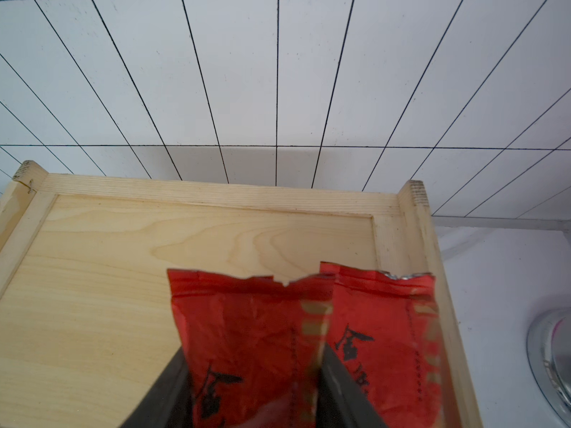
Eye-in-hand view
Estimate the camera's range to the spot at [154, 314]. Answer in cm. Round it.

approx. 15 cm

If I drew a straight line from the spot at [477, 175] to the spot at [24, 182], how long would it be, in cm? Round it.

approx. 51 cm

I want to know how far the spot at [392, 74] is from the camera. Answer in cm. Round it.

approx. 27 cm

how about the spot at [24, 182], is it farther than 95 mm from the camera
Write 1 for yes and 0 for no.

1

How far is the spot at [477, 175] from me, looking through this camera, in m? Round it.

approx. 0.37 m

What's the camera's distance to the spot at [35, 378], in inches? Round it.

approx. 5 in

